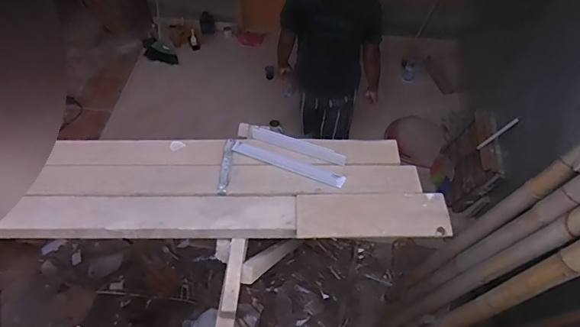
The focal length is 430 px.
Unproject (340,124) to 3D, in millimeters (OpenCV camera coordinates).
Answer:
(286, -221, 2413)

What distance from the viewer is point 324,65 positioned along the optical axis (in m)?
2.167

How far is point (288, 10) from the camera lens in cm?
199.4

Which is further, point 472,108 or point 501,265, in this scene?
point 472,108

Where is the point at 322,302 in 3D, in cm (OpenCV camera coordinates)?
(16.9, 72.3, 224.0)

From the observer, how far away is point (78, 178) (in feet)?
4.266

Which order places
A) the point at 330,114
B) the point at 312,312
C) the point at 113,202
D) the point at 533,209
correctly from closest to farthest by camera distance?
the point at 113,202 < the point at 533,209 < the point at 312,312 < the point at 330,114

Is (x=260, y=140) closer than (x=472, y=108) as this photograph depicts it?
Yes

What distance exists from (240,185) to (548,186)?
979mm

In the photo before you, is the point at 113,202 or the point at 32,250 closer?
the point at 113,202

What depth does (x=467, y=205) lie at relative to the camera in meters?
2.480

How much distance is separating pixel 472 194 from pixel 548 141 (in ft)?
1.777

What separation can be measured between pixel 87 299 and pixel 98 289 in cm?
6.7

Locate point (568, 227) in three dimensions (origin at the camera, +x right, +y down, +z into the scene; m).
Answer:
(0.819, 0.188, 1.263)

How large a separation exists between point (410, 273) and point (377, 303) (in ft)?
0.827

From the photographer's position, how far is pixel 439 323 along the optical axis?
5.746ft

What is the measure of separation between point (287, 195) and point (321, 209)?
11.8cm

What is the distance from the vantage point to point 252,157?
1.384 m

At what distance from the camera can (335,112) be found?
7.745 feet

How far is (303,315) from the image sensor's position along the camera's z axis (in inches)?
83.85

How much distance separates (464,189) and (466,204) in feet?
0.282

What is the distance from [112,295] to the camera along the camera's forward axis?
2283 mm

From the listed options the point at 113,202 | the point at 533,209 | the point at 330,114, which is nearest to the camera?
the point at 113,202
